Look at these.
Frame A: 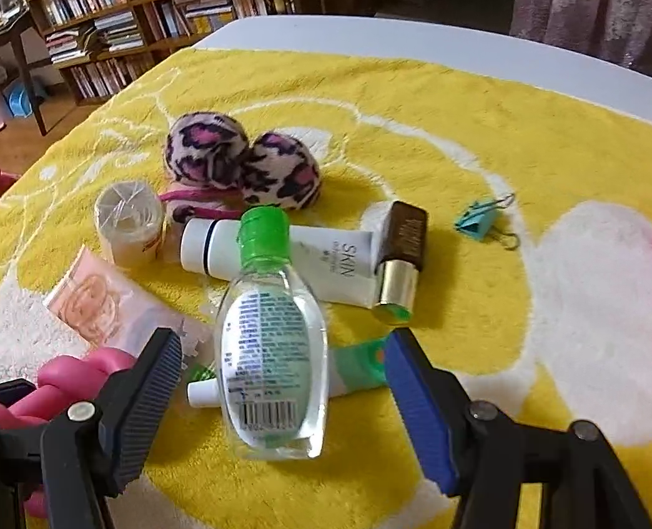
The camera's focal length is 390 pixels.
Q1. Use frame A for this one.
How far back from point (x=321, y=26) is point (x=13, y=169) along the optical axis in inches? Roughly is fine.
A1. 45 in more distance.

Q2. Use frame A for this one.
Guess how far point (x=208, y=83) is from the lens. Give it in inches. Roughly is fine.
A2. I'd say 13 in.

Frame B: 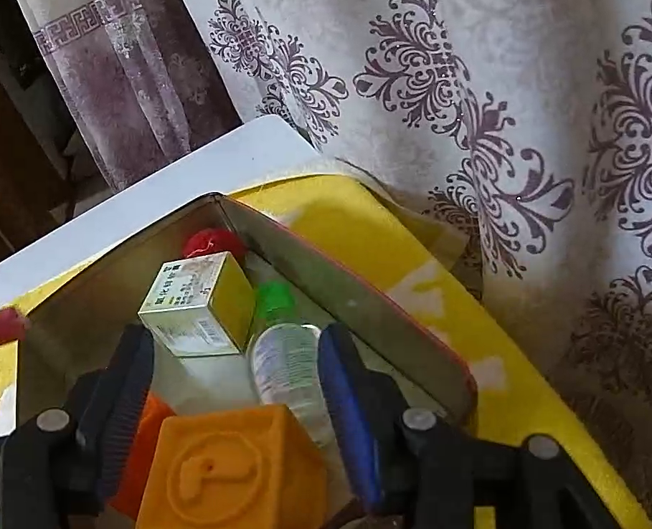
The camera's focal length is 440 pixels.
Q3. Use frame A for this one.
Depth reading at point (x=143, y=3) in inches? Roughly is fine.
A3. It's roughly 50 in from the lens.

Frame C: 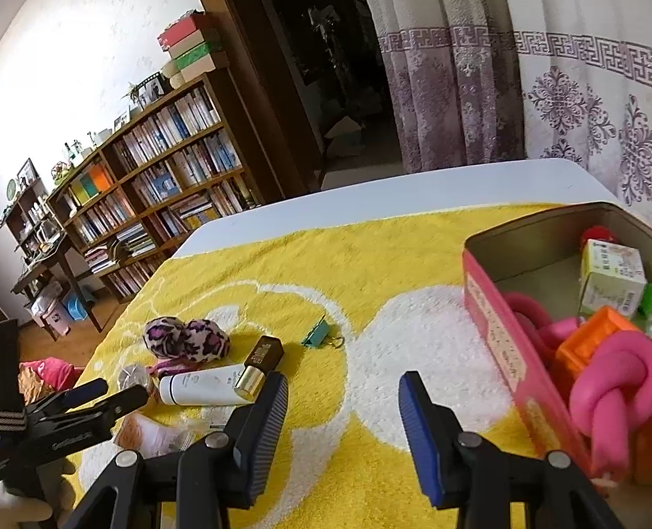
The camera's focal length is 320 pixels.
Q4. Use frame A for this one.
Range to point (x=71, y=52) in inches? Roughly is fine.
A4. 60 in or so.

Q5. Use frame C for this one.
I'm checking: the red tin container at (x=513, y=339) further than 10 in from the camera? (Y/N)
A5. N

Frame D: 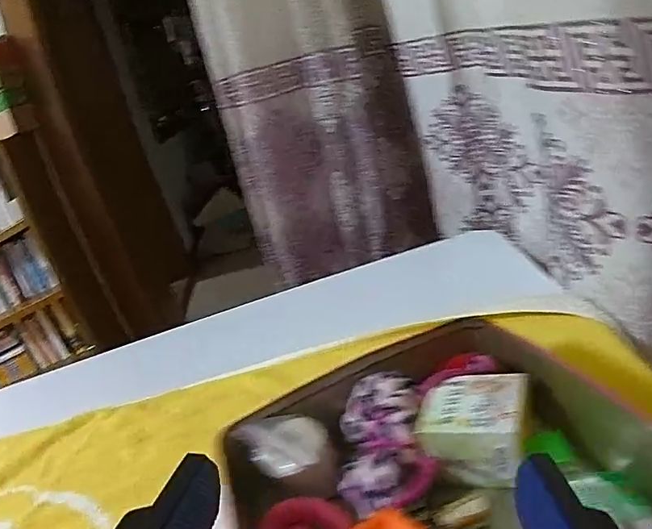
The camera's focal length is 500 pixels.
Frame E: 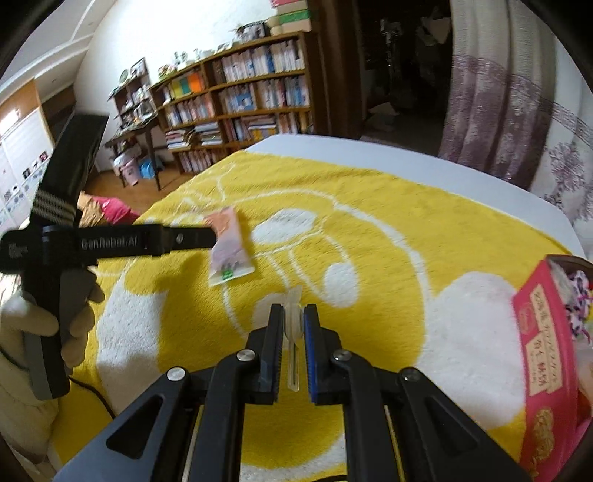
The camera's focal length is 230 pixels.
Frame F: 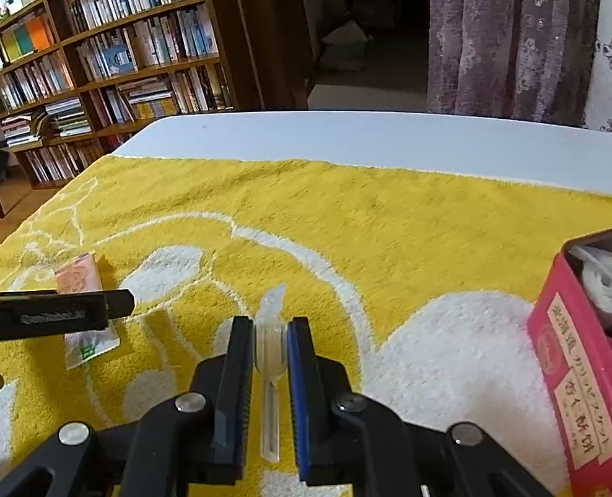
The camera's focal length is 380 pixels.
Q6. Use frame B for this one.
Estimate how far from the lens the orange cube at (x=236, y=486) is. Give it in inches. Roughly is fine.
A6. Around 5 in.

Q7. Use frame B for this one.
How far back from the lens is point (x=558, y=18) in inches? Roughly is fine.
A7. Point (x=558, y=18) sits about 5 in away.

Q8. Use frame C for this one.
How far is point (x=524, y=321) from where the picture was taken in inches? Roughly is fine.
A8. 7 in from the camera.

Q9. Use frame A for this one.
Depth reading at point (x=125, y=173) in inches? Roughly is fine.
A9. Its depth is about 10 in.

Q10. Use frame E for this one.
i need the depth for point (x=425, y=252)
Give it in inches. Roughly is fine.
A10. 8 in or so.

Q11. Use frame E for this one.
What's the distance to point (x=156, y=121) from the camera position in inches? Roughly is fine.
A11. The camera is 65 in from point (x=156, y=121).

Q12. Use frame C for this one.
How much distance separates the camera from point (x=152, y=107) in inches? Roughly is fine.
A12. I'd estimate 50 in.

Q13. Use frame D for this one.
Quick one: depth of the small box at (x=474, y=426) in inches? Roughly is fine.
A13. Close to 9 in.

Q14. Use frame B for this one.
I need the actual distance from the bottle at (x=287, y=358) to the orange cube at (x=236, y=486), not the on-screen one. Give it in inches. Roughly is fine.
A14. Looks like 3 in.

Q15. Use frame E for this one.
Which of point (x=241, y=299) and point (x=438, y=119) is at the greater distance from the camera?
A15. I'd go with point (x=438, y=119).

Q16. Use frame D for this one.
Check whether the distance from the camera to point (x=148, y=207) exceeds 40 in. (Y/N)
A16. Y

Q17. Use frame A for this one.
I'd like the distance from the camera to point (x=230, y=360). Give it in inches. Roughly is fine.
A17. Its depth is about 5 in.

